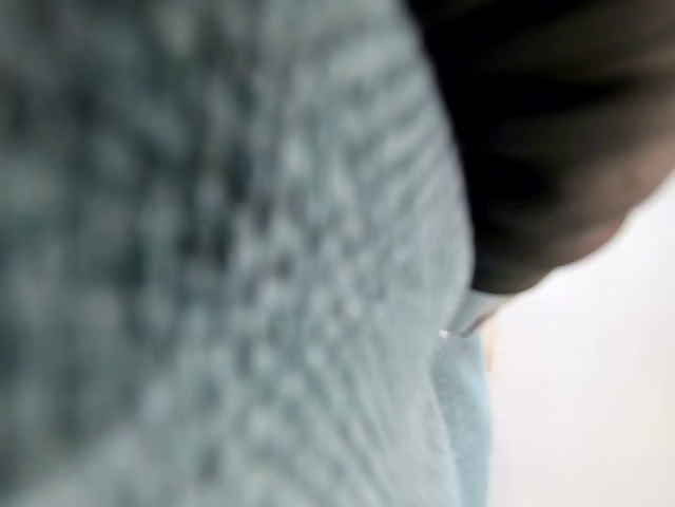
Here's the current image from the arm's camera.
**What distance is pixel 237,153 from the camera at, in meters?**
0.048 meters

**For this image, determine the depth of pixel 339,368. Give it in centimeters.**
7.3 centimeters

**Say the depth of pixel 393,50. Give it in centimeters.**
6.8 centimeters

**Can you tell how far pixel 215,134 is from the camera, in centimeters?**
4.8 centimeters

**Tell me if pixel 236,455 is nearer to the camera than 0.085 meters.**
yep

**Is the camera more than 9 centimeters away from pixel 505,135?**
nope

